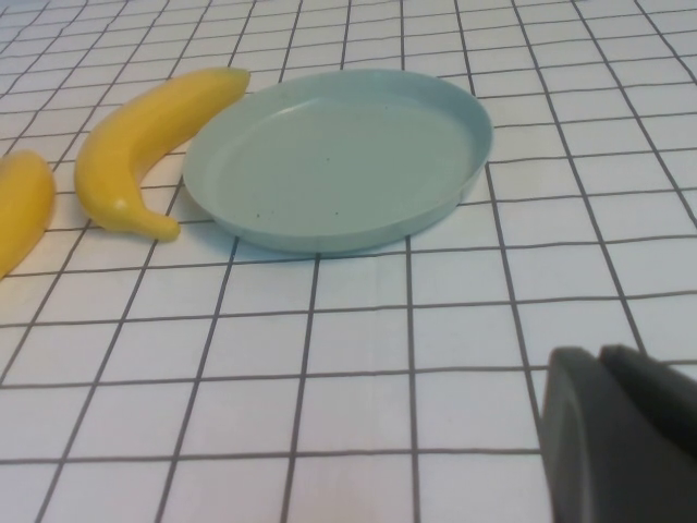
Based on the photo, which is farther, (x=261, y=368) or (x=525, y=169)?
(x=525, y=169)

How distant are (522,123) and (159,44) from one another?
346 millimetres

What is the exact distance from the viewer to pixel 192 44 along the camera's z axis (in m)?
0.585

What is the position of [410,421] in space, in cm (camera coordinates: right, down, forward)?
(2.6, 5.9, 26.7)

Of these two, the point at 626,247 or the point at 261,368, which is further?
the point at 626,247

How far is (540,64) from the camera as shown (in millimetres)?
479

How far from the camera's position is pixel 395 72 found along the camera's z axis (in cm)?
45.6

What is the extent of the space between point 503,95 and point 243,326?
25.3 centimetres

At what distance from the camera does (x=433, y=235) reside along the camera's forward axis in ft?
1.153

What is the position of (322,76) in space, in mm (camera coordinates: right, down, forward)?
(-17, -140, 467)

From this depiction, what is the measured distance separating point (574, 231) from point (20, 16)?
63.8 cm

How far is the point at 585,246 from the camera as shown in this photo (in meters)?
0.330

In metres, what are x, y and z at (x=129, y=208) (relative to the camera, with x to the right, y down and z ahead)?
(-0.120, -0.037, 0.368)

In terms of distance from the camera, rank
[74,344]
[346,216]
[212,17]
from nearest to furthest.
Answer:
[74,344] → [346,216] → [212,17]

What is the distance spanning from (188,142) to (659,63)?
326mm

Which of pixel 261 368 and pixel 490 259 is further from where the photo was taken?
pixel 490 259

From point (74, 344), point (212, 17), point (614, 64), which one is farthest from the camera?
point (212, 17)

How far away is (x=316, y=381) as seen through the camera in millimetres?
288

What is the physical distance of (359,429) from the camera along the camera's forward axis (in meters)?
0.267

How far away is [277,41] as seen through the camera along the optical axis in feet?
1.855

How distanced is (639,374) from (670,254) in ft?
0.798

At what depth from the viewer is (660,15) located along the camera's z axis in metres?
0.512

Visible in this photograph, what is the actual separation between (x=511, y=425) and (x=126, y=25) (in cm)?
56.0
